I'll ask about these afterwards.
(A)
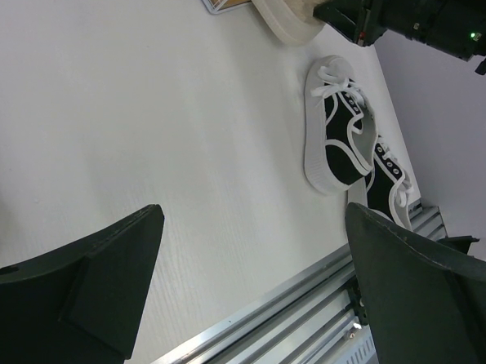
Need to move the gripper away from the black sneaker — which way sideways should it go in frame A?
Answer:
Left
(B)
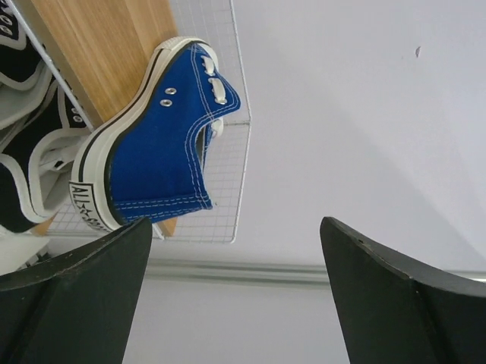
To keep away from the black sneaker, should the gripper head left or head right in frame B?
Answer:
Right
